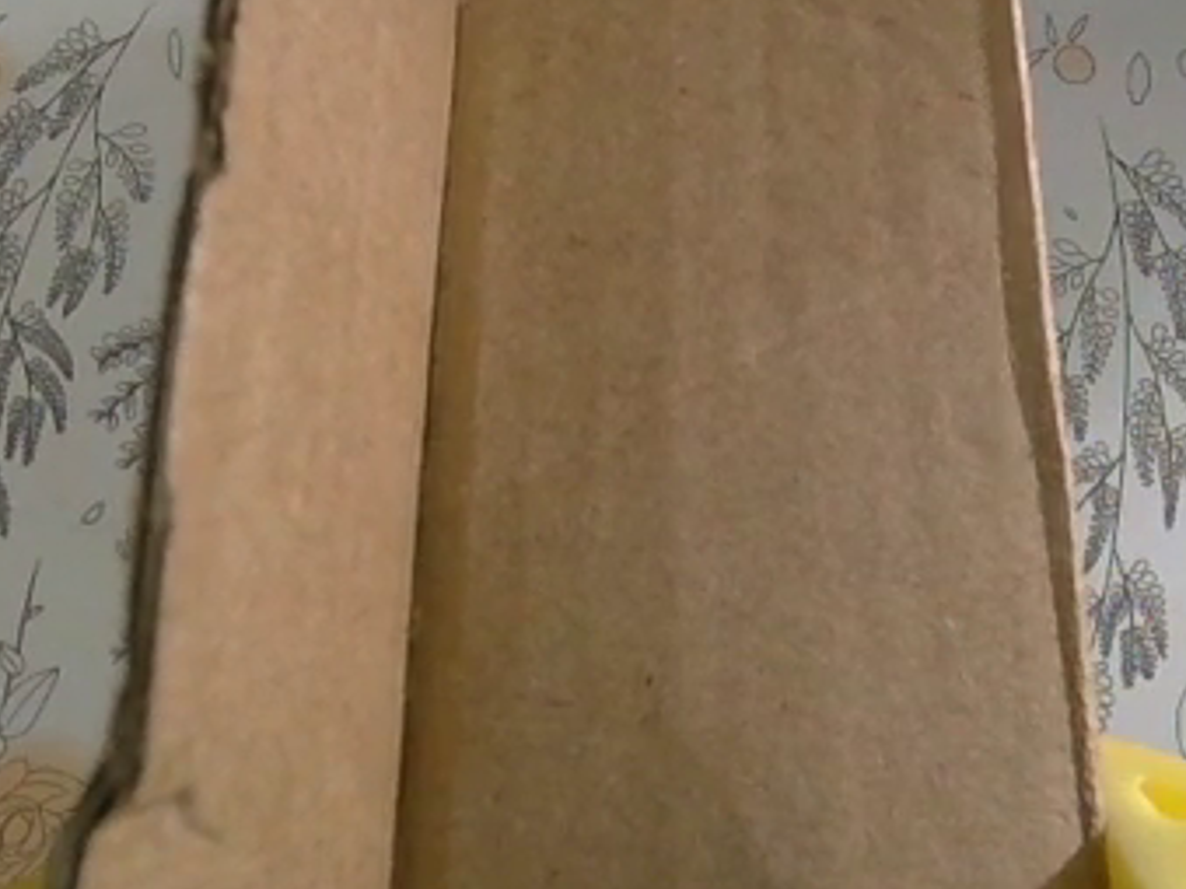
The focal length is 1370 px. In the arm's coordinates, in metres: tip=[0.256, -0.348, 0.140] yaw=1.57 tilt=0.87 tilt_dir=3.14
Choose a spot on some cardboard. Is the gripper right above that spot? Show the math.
Cardboard: pixel (750, 883)
Where the gripper would land: (744, 816)
Offset right in the image ≈ 0.000 m
Offset up in the image ≈ -0.005 m
Image right, in the arm's axes = (cos(yaw), sin(yaw)) = (cos(1.57), sin(1.57)) = (0.001, 1.000)
Image up, in the arm's axes = (-sin(yaw), cos(yaw)) = (-1.000, 0.001)
Move = offset right × image right + offset up × image up = 0.000 × (0.001, 1.000) + (-0.005) × (-1.000, 0.001) = (0.005, 0.000) m
Target = tip + move = (0.256, -0.348) + (0.005, 0.000) = (0.261, -0.348) m
Length of the move = √(0.005² + 0.000²) = 0.005 m
Lined up (within 0.02 m)? 0.005 < 0.02, so yes
